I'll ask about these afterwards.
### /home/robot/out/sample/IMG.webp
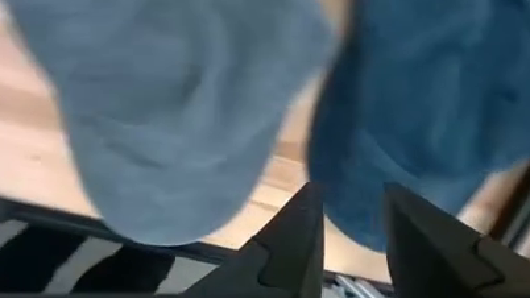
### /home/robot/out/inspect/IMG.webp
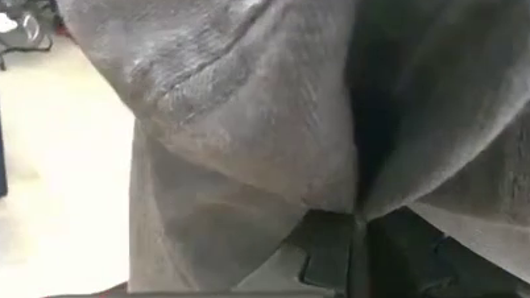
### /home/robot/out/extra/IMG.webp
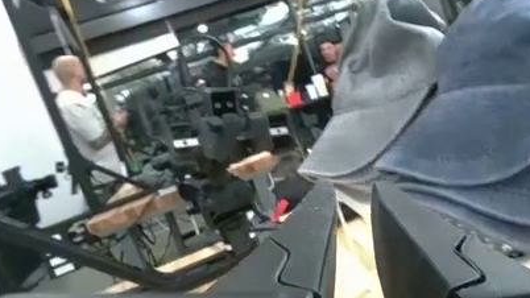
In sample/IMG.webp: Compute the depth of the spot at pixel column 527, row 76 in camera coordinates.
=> 259 mm
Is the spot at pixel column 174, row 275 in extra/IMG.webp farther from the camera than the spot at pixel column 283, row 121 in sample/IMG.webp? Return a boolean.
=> true
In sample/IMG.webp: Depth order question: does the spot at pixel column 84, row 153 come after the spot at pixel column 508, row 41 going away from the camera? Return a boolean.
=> true
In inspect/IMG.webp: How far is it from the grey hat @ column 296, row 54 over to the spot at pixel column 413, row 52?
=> 26 mm
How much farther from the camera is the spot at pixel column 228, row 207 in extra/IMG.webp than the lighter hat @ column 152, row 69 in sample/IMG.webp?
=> 500 mm
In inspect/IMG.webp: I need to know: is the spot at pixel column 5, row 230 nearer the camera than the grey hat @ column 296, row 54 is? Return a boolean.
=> false
